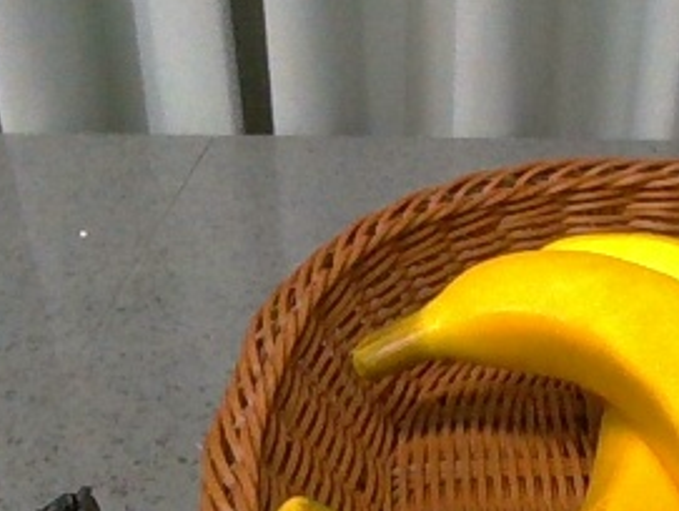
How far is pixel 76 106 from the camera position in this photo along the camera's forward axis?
26.11 inches

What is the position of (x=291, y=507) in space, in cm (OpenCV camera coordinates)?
(-1.0, 5.6, 22.0)

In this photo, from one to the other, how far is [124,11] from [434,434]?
411 mm

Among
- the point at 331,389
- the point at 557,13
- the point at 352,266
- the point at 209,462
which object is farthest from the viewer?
the point at 557,13

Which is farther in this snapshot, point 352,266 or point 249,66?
point 249,66

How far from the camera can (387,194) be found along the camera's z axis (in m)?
0.555

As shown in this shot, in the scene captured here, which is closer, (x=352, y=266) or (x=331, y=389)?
(x=331, y=389)

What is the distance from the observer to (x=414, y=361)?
31.5 cm

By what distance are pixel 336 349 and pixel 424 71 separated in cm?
34.6

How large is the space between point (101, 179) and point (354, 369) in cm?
29.3

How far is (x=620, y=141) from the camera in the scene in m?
0.618

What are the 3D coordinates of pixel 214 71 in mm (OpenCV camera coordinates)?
(-77, -114, 629)

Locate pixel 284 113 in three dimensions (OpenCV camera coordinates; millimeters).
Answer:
(-34, -89, 640)

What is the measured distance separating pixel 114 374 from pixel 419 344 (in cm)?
14.8

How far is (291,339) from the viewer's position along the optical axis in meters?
0.310

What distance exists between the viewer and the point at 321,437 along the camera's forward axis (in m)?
0.306

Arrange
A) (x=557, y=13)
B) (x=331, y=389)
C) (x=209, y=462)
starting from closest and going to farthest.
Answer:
(x=209, y=462) < (x=331, y=389) < (x=557, y=13)

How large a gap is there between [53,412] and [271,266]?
13.5cm

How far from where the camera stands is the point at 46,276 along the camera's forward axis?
1.568ft

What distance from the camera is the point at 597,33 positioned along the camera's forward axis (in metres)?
0.628

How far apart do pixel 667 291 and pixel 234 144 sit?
39.0 centimetres

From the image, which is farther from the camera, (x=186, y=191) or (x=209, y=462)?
(x=186, y=191)

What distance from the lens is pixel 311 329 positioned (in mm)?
323
